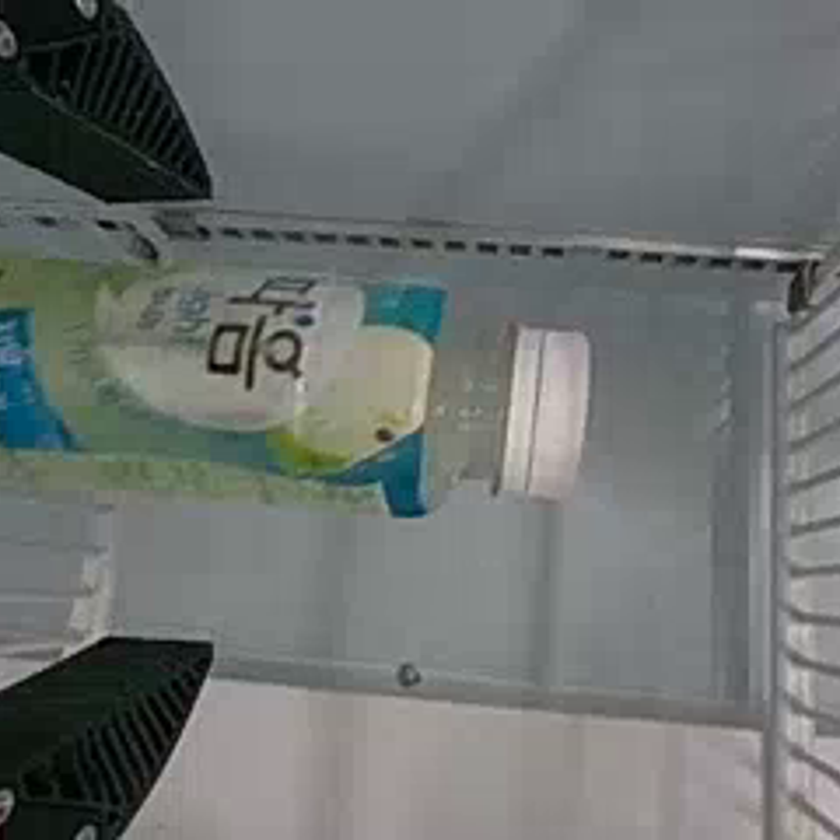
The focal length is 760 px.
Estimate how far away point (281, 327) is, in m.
0.16
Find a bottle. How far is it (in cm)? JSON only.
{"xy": [313, 390], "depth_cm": 15.5}
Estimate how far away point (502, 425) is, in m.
0.16
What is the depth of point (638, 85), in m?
0.22
